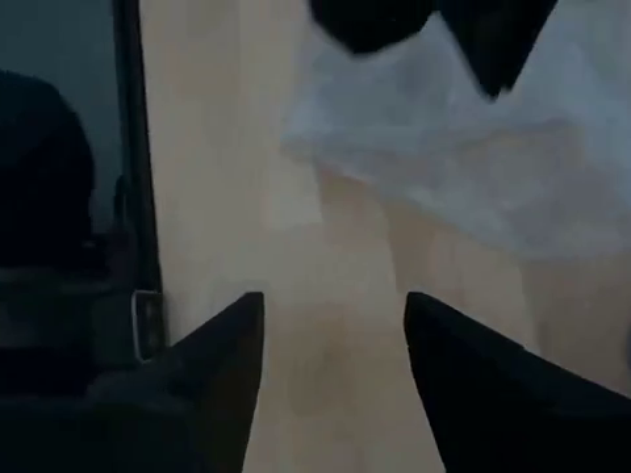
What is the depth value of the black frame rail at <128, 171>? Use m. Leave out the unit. 0.303
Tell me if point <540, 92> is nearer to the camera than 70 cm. Yep.
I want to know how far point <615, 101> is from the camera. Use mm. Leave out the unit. 342
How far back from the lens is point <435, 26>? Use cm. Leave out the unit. 33.8
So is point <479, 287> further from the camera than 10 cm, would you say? Yep.
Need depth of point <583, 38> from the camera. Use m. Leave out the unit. 0.351
